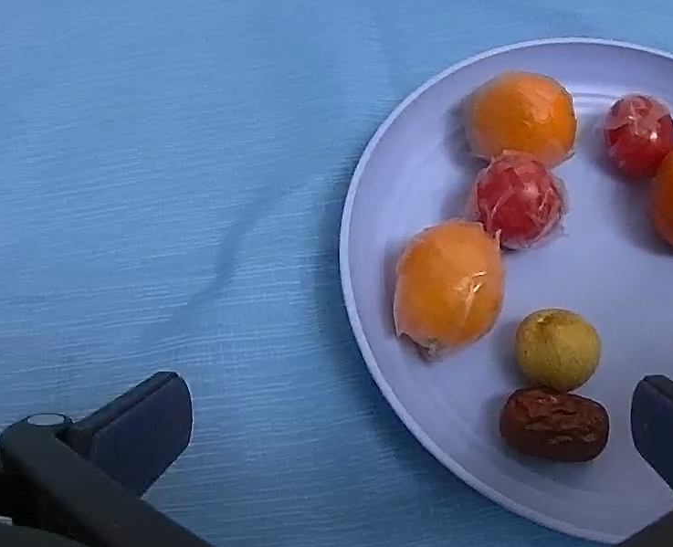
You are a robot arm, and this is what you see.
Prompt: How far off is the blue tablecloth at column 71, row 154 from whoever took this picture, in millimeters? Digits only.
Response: 269

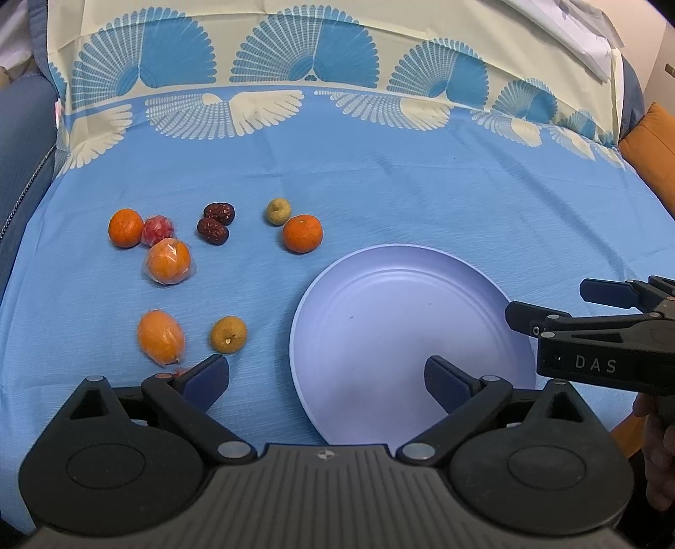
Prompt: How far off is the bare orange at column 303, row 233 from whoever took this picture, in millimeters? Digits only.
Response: 277

